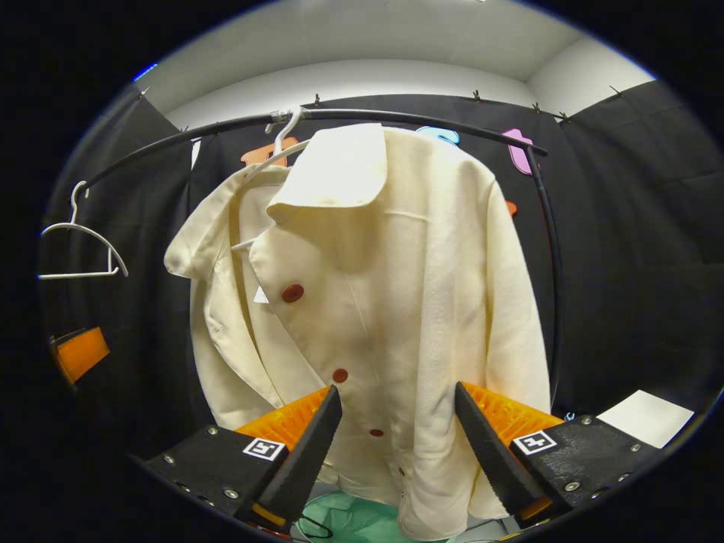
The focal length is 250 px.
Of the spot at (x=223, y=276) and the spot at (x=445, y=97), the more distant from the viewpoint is the spot at (x=445, y=97).
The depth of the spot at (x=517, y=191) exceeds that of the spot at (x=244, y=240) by 69.1 cm.
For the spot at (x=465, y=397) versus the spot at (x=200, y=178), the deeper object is the spot at (x=200, y=178).
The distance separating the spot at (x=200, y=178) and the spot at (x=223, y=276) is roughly 109.5 cm.
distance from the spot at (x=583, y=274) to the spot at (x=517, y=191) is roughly 63.4 cm
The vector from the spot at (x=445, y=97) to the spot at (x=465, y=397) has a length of 169.6 cm.
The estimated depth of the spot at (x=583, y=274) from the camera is 88.0 cm.
